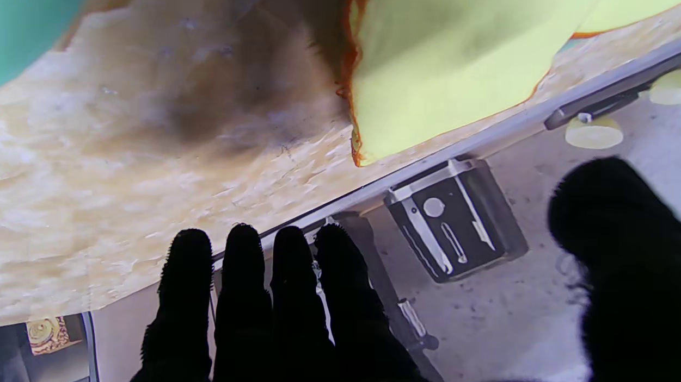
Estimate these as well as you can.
**From the camera, how far is point (8, 312)? Tell me briefly.**
It's 0.293 metres away.

**Guess how far point (35, 251) is from the lens. Tell me briefly.**
0.196 metres, roughly.

**How far does point (317, 210) lie from the point of view of this shot? Tell me briefly.**
Looks like 0.337 metres.

**How far off is point (8, 312) from point (317, 210)? Tell me briefly.**
Around 0.346 metres, point to point.

**If I'm looking through this camera, how far away is point (520, 275)? Tell me briefly.**
Close to 0.288 metres.

**What's the 3D distance point (35, 251) to point (437, 235)? Tell me briefly.**
0.335 metres or so.

